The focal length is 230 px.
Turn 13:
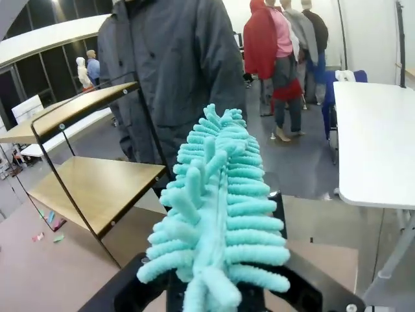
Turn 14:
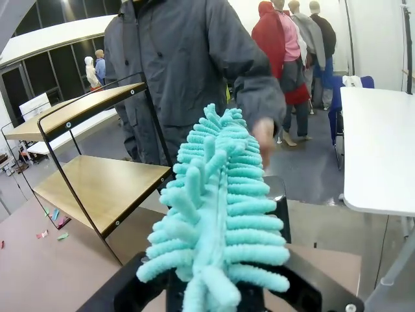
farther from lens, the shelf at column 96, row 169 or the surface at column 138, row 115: the surface at column 138, row 115
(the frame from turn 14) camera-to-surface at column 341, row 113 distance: 70.3 inches
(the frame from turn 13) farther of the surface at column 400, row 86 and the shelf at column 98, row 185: the surface at column 400, row 86
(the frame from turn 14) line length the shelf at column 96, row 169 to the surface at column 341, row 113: 77.1 inches
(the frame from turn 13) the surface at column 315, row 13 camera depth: 96.2 inches
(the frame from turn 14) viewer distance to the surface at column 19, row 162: 180.2 inches
